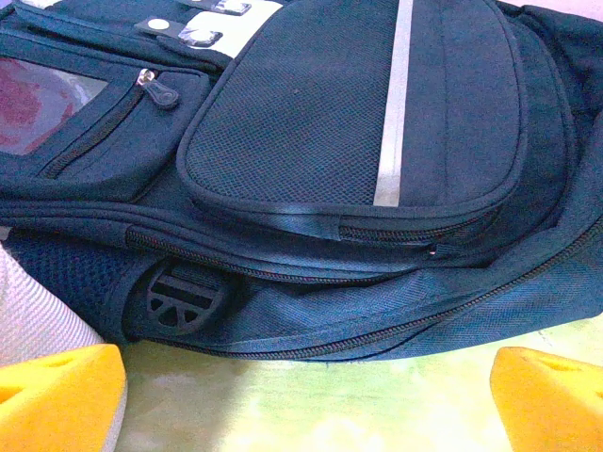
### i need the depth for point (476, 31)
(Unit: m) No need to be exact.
The camera is 0.21 meters from point (476, 31).

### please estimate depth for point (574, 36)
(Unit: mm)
Maybe 238 millimeters.

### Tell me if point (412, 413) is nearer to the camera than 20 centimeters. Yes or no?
Yes.

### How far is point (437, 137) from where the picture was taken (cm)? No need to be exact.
17 centimeters or so.

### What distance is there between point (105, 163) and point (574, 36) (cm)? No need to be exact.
I get 30 centimeters.

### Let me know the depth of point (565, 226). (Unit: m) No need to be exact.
0.14 meters from the camera.

